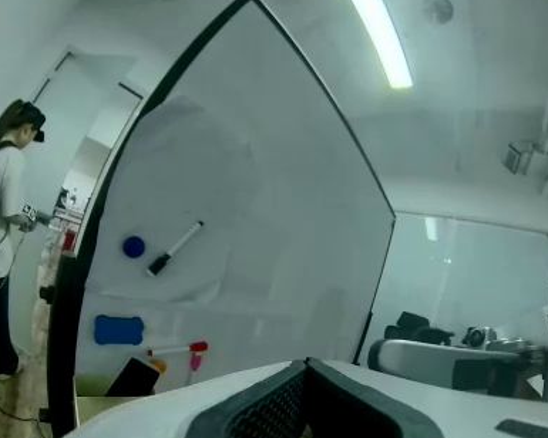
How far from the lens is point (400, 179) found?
8.242ft

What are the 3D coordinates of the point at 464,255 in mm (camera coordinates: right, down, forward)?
(2019, 319, 1761)

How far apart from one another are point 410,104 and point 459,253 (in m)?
1.906

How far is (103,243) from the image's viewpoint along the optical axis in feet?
0.817

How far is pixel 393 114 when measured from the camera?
9.213 feet

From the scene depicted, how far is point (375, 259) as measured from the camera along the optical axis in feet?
3.192

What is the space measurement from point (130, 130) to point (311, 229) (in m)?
0.450

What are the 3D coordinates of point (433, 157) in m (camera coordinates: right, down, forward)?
(1.989, -0.862, 2.319)

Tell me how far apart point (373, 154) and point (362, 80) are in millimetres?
1008

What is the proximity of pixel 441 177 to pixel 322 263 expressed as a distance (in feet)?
8.319

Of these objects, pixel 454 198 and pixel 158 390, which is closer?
pixel 158 390

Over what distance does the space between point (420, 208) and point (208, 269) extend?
2.640m

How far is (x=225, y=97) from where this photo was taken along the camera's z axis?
0.365m

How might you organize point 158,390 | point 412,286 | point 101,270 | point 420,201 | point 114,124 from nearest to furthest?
point 101,270, point 158,390, point 114,124, point 412,286, point 420,201

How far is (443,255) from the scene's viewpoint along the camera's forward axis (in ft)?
6.247

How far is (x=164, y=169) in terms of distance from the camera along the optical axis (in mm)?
303

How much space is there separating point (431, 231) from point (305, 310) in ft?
7.461

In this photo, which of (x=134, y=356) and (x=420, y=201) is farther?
(x=420, y=201)

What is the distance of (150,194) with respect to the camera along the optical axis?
0.960 feet

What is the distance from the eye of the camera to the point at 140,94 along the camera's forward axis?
1.828 m

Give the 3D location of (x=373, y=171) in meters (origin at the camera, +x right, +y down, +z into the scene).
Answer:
(0.409, -0.209, 0.844)

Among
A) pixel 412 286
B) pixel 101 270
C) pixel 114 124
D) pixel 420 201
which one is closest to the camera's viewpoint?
pixel 101 270

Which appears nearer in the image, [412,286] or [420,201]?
[412,286]
